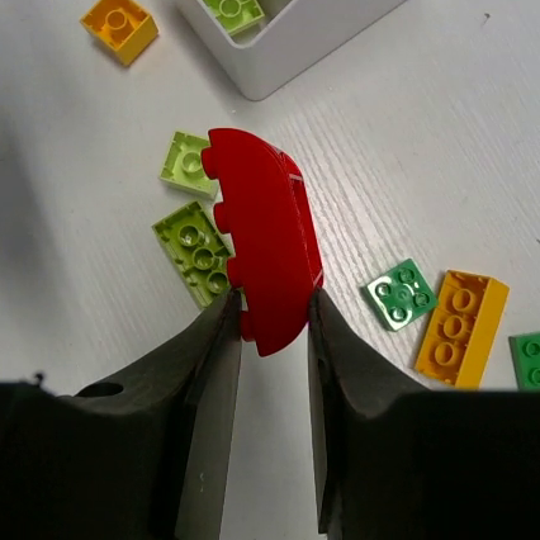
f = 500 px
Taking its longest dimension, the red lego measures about 2.3 inches.
